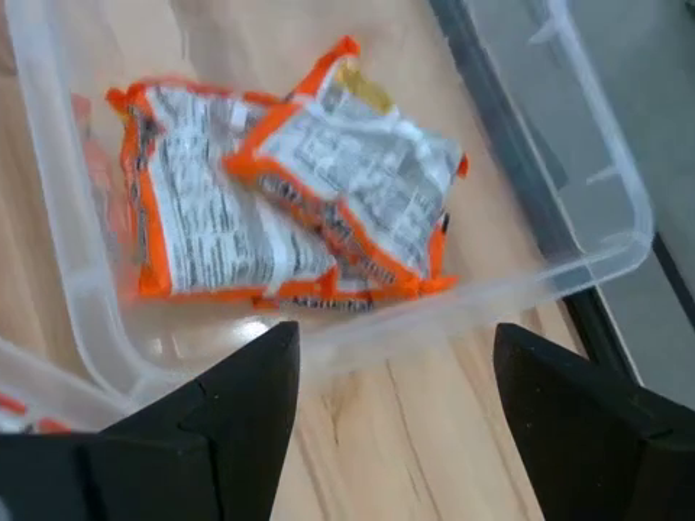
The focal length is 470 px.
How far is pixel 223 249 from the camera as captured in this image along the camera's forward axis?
225 millimetres

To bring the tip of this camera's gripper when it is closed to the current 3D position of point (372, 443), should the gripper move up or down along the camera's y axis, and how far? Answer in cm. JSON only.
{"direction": "down", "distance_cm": 9.9}

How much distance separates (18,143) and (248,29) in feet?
0.599

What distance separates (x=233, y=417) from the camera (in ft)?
0.216

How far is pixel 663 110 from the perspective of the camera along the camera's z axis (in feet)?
7.012

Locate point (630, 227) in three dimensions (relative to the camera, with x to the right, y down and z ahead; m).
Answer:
(0.142, -0.016, 0.237)

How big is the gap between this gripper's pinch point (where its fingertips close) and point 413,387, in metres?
0.230

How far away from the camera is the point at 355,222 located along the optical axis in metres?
0.239

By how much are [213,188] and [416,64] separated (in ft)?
0.878

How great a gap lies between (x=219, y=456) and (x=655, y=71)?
2776 millimetres

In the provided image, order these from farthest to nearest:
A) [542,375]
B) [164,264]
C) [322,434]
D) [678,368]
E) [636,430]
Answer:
[678,368] → [322,434] → [164,264] → [542,375] → [636,430]

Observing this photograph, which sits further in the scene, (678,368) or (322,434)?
(678,368)

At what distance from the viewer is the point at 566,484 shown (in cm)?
7.7

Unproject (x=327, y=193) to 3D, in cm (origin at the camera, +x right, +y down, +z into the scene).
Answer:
(-0.9, -3.2, 23.0)

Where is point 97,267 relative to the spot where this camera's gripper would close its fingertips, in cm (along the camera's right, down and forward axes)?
(-8.5, -1.7, 3.1)

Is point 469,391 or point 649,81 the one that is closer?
point 469,391

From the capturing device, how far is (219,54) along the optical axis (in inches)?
14.02

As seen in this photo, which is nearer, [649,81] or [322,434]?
[322,434]

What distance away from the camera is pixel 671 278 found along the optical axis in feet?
5.822

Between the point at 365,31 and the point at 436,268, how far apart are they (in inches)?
9.66

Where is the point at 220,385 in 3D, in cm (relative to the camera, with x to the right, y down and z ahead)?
(-2.0, 1.9, 7.4)

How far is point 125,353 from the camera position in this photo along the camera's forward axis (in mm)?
135

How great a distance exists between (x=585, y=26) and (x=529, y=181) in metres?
2.261

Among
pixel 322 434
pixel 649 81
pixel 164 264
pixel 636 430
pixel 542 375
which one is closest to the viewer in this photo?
pixel 636 430

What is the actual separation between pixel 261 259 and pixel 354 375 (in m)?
0.122

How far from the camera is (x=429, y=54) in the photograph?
0.428m

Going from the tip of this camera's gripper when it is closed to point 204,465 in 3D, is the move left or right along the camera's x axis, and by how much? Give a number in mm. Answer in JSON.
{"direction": "left", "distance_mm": 28}
